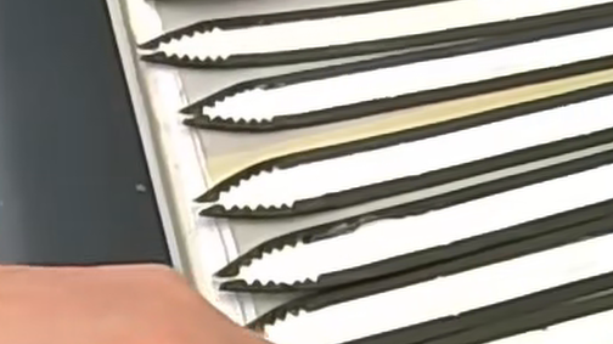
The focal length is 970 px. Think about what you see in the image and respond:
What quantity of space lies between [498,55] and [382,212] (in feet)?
0.41

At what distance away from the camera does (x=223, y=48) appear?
52.5 cm

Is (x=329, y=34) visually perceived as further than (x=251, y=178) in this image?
Yes

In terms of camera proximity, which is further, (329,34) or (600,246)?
(329,34)

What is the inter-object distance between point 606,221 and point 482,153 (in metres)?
0.07

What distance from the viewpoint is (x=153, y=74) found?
0.52 m

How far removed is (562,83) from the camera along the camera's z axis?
535mm

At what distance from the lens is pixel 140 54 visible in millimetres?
526

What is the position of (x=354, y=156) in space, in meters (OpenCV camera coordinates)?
(0.025, -0.008, 0.499)

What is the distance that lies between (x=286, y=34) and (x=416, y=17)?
0.253 ft

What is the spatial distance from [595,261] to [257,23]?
0.724 feet

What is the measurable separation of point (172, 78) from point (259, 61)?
48 mm

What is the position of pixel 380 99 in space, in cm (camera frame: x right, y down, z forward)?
(4.0, -4.0, 52.0)

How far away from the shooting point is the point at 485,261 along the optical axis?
0.47m

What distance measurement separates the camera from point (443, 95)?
525mm

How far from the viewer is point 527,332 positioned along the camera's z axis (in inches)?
18.01

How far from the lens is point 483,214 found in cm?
48.9

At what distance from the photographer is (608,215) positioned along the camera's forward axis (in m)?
0.49

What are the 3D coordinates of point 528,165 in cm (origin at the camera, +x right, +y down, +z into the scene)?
(11.6, -0.3, 50.4)

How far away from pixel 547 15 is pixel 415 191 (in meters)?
0.15
